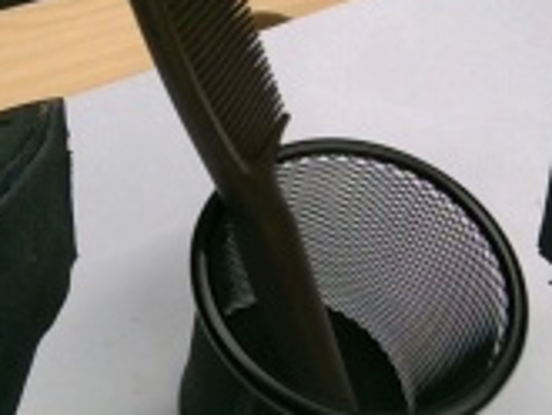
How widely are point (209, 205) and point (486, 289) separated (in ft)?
0.27

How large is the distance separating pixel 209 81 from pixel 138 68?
0.765ft

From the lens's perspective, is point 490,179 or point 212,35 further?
point 490,179

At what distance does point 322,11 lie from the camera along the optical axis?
40.9cm

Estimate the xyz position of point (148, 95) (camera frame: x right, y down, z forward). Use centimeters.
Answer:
(-6.2, -5.5, 35.2)

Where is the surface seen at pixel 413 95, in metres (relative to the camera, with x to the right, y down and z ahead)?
(0.072, -0.059, 0.381)

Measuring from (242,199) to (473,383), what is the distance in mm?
72

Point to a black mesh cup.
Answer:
(352, 389)

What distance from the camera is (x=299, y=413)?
16.9 centimetres

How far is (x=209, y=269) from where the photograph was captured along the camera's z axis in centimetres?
18.9

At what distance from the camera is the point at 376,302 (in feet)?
0.88

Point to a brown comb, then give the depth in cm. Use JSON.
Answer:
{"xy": [202, 31], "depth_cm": 17.0}

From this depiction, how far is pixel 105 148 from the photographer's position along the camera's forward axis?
0.33 m

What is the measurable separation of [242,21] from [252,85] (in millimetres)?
18

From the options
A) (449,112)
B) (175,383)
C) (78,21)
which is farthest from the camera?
(78,21)

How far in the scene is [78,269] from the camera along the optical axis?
290mm

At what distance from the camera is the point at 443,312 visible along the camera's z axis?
9.26 inches

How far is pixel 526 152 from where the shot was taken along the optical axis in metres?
0.37

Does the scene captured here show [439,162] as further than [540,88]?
No
